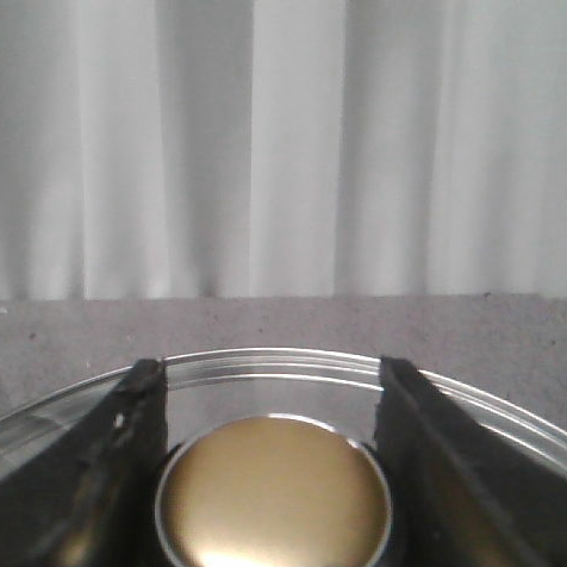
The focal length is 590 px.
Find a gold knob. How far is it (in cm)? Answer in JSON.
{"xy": [272, 494], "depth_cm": 8.8}
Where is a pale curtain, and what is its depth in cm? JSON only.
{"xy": [284, 144], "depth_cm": 56.5}
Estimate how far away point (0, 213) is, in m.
0.630
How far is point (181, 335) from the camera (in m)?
0.549
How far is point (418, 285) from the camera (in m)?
0.606
